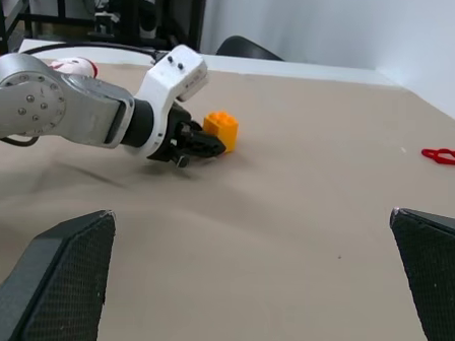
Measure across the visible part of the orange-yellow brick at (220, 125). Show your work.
True span ≈ 4.6 cm
Edges: (209, 115), (236, 140)
Span in pixels = sqrt((236 - 209)^2 + (140 - 115)^2) = 37 px
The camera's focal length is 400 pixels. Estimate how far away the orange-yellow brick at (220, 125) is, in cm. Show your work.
Distance = focal length * true span / span in pixels = 400 * 4.6 / 37 = 49.7 cm
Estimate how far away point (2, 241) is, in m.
0.315
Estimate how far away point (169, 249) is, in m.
0.334
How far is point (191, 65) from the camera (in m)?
0.410
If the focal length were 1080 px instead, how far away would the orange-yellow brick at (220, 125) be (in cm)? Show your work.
Distance = focal length * true span / span in pixels = 1080 * 4.6 / 37 = 134.3 cm
